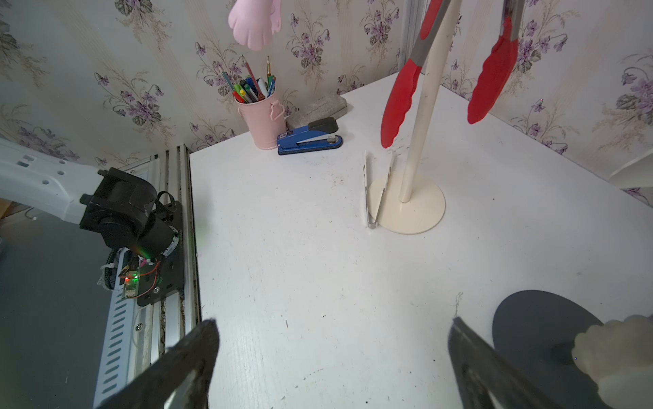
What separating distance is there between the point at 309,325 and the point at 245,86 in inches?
17.55

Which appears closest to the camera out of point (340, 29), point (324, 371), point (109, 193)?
point (324, 371)

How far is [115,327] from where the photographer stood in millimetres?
359

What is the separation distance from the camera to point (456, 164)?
18.30 inches

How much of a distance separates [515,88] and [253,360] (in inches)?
28.28

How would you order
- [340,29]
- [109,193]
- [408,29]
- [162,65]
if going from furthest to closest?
[408,29]
[340,29]
[162,65]
[109,193]

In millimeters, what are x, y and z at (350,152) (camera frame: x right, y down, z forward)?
(56, -110, 527)

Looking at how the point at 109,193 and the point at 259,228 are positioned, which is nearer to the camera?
the point at 109,193

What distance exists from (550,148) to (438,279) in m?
0.421

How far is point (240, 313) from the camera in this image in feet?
1.143

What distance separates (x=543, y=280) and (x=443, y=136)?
1.043ft

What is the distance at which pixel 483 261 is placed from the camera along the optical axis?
344 millimetres

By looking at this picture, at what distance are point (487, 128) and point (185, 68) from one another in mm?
709

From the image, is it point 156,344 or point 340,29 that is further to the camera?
point 340,29

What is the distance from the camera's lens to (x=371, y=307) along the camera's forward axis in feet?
1.077

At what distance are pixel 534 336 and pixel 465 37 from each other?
2.063ft

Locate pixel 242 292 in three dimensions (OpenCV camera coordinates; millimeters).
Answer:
(-133, 130, 367)

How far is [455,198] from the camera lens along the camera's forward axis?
0.418m

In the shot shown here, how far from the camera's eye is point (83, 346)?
0.350 metres

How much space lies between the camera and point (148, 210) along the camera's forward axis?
1.181 feet

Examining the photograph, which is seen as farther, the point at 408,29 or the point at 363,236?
the point at 408,29

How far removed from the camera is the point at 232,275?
15.21 inches

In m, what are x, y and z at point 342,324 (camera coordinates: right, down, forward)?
(0.023, 0.156, 0.320)
